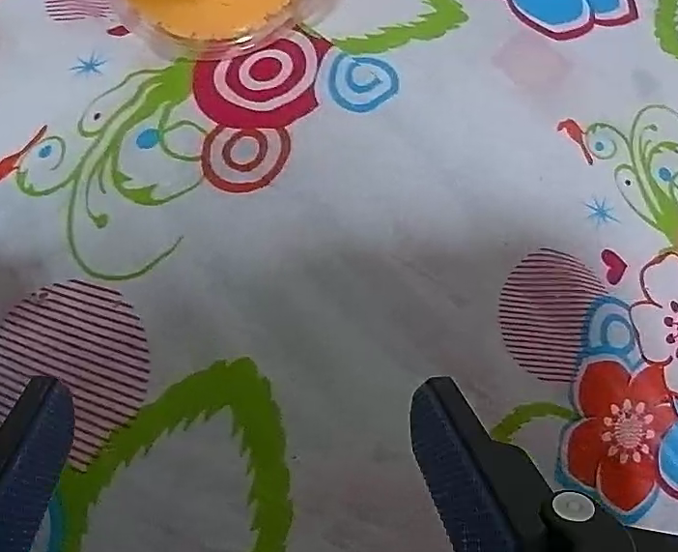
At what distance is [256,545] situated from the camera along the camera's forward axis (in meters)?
0.133

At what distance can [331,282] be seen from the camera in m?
0.162

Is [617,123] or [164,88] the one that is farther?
[164,88]

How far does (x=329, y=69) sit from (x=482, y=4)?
6.9 centimetres

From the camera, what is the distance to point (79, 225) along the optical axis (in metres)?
0.177

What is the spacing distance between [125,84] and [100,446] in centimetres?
13.3

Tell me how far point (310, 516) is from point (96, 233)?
4.24 inches

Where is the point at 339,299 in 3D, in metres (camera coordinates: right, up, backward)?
(0.000, -0.006, -0.160)

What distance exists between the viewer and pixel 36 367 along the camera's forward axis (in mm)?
157

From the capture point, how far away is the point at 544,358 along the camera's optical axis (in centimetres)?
14.9

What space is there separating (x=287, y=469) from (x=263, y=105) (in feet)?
0.384

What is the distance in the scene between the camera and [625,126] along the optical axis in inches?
7.03

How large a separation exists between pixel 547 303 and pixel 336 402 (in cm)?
6.2

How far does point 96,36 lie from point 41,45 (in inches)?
1.10

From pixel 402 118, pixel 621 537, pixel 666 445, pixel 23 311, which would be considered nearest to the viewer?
pixel 621 537

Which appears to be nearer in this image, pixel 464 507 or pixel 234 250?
pixel 464 507

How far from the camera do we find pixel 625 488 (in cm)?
13.2

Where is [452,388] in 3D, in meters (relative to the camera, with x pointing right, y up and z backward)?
(0.022, -0.022, -0.112)

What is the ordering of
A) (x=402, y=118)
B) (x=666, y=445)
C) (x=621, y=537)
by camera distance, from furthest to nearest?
1. (x=402, y=118)
2. (x=666, y=445)
3. (x=621, y=537)

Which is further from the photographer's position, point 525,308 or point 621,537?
point 525,308

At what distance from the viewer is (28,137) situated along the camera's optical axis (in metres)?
0.197

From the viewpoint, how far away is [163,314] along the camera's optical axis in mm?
162

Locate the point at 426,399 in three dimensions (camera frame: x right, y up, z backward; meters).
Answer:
(0.017, -0.024, -0.112)
